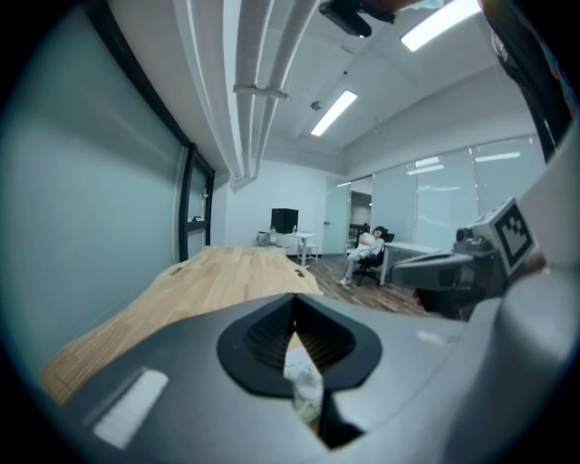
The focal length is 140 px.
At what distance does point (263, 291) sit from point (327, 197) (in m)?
3.85

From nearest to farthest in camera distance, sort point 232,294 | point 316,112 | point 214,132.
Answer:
point 232,294 < point 214,132 < point 316,112

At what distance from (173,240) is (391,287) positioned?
3.24m

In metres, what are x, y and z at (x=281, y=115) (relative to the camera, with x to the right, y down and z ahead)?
(-0.224, -2.584, 2.652)

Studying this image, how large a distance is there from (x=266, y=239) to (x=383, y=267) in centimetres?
252.0

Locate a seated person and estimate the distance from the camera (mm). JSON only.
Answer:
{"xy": [367, 249], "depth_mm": 2171}

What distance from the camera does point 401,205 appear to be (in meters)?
2.46

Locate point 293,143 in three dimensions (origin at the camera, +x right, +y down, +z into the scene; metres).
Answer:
(0.062, -2.418, 3.611)

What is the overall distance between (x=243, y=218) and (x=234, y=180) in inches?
37.87

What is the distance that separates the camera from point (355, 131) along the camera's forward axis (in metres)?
3.11

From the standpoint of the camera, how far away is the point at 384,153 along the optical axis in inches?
108.85

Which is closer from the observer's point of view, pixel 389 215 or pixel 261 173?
pixel 389 215

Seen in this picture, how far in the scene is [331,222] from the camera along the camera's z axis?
4060 mm

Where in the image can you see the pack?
[305, 385]

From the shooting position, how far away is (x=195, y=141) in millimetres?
1124

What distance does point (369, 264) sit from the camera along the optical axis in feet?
7.32

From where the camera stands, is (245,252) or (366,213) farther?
(366,213)

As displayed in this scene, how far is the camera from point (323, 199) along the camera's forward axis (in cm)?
395.6

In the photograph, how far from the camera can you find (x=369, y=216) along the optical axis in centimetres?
361.4
